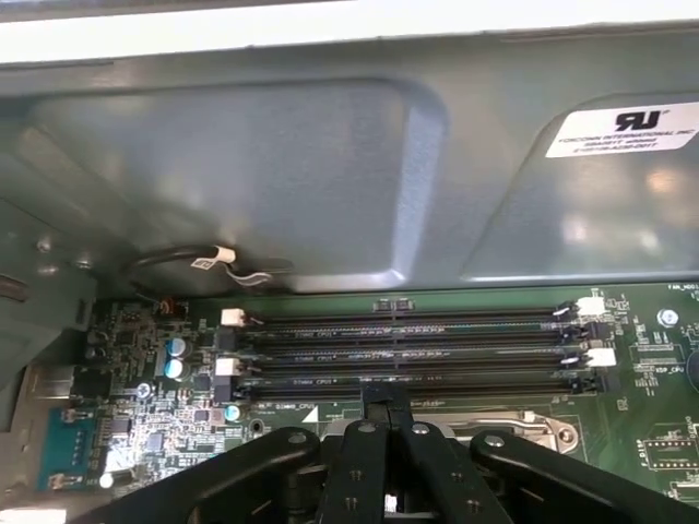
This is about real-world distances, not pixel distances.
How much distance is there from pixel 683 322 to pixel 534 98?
6.33 inches

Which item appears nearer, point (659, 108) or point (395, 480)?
point (659, 108)

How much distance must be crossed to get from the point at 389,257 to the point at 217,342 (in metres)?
0.079

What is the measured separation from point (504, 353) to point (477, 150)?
0.371ft

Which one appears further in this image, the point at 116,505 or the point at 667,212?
the point at 667,212

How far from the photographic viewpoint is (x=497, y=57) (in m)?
0.069

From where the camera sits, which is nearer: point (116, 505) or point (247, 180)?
point (116, 505)

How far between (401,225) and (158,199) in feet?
0.238

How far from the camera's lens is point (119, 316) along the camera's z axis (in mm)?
198

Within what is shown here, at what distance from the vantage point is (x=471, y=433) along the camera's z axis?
0.560 ft

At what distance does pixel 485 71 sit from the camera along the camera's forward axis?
0.072 m

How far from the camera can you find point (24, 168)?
0.100 m

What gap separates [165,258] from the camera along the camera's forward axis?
0.142 metres

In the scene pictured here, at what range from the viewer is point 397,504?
0.379 ft

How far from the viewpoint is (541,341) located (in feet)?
0.597

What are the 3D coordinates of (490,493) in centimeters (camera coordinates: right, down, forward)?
(2.7, 4.4, 8.2)

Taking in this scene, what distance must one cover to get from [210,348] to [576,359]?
0.154 meters

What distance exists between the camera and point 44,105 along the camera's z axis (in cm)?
8.1

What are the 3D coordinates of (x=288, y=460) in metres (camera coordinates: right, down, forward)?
(-0.014, 0.045, 0.100)

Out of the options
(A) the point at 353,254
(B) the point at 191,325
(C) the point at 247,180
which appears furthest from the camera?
(B) the point at 191,325

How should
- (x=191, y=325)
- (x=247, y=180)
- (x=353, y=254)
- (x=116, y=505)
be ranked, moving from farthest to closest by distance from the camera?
(x=191, y=325)
(x=353, y=254)
(x=247, y=180)
(x=116, y=505)

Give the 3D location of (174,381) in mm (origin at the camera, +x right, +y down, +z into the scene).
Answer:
(-77, 50, 187)

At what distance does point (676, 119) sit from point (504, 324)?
4.46 inches
